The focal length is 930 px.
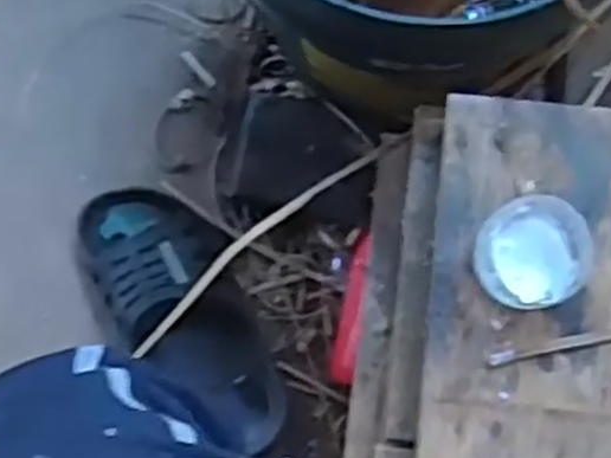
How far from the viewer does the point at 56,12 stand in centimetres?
86.2

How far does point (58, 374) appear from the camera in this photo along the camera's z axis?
434 millimetres

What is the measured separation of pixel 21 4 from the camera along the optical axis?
0.868 m

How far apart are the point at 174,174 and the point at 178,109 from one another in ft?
0.195

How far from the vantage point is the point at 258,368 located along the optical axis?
80.4 centimetres

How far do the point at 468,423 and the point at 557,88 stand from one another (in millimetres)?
417

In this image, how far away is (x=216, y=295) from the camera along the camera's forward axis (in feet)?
2.591

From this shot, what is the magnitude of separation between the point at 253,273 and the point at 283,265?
0.026 meters

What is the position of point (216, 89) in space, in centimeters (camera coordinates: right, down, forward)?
(-7.9, -12.6, 84.4)

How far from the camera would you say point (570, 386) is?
1.594ft

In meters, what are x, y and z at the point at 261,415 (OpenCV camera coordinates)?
(-0.035, 0.154, 0.802)

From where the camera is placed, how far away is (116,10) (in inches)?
34.01

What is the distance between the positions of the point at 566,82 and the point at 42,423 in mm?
564

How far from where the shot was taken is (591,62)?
771 millimetres

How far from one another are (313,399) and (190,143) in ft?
0.803

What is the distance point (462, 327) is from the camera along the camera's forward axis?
0.499 metres

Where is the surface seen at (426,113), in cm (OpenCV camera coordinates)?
(7.6, -7.3, 57.8)

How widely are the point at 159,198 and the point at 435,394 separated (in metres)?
0.397
